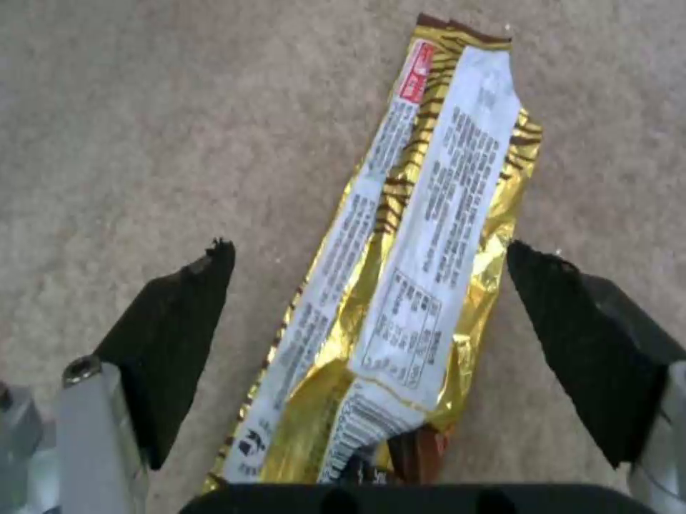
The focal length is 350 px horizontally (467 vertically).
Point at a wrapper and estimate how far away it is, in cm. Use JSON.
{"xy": [358, 393], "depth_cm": 11.3}
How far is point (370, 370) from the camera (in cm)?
11.8
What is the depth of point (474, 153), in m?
0.15
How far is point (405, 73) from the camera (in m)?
0.17
